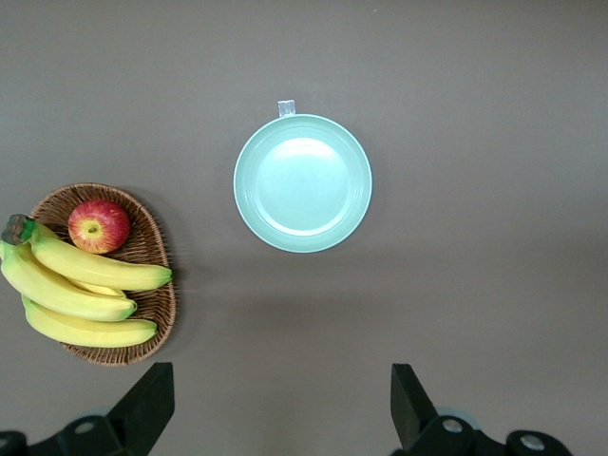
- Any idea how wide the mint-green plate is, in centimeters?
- ~19.7 cm.
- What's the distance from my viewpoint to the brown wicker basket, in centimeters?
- ~54.5 cm.
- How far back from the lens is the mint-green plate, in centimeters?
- ~54.4 cm.
